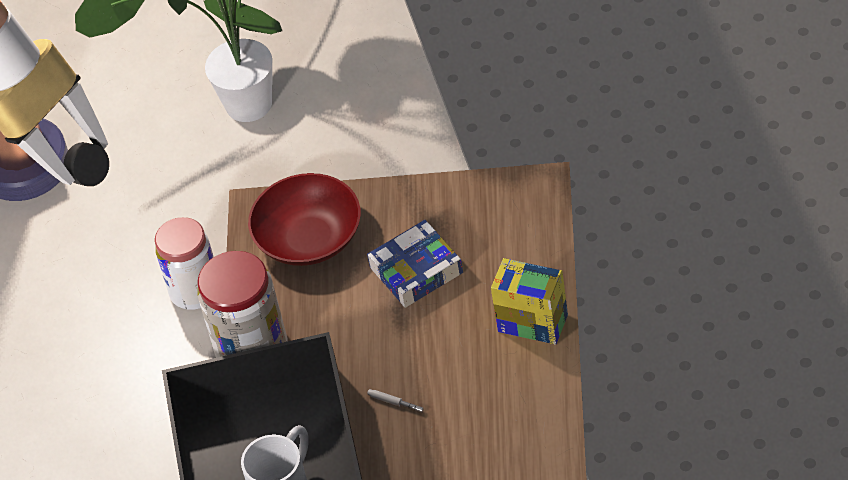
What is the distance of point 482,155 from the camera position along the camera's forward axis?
4.663 m

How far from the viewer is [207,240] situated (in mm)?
3339

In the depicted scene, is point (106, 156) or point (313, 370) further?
point (313, 370)

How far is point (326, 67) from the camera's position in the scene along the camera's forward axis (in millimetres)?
3612

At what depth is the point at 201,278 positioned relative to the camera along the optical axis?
127.46 inches

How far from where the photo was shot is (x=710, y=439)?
13.975ft

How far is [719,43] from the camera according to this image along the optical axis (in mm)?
4755

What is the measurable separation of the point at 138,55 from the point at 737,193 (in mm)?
1264

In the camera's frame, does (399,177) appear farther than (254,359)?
Yes

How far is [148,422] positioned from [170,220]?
0.802 feet

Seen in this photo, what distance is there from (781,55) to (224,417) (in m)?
1.747

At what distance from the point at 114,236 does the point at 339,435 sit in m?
0.436

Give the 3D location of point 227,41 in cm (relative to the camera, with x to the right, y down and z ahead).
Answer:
(-24.6, -24.9, 348.8)

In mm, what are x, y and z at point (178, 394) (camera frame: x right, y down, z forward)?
(-289, 182, 3280)

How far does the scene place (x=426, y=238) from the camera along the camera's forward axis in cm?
337.9

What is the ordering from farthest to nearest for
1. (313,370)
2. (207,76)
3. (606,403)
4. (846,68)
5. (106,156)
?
(846,68) → (606,403) → (207,76) → (313,370) → (106,156)

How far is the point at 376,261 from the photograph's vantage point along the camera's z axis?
11.045 feet

